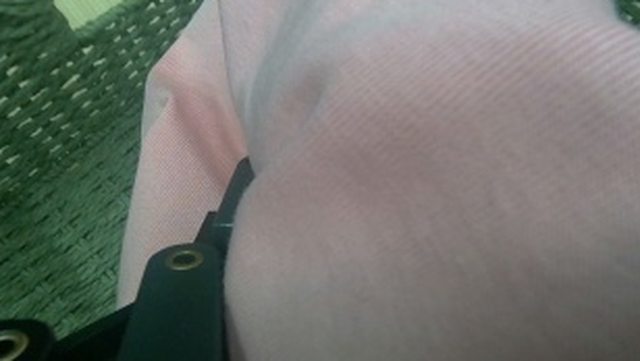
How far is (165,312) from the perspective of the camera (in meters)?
0.07

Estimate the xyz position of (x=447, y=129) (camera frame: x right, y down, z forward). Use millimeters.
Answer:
(18, -7, 62)

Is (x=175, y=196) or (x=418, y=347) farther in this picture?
(x=175, y=196)

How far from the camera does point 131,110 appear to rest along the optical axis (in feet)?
0.80

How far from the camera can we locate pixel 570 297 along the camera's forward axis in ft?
0.18

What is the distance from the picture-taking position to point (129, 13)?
0.19 m

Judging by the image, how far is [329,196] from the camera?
0.228 ft

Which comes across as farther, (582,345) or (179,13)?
(179,13)

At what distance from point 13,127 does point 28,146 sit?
1.7 centimetres

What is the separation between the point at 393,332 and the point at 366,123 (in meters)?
0.03

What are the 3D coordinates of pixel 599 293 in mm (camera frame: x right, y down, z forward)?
(33, 13, 54)

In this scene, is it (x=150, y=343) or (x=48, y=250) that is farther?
(x=48, y=250)

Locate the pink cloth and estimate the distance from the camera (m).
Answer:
(454, 164), 0.062 m

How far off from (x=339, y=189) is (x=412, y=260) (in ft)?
0.05

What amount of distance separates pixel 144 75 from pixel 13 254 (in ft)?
0.36

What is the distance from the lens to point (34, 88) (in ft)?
0.59

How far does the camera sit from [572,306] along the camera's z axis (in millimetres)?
55

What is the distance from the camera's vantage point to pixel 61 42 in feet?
0.57
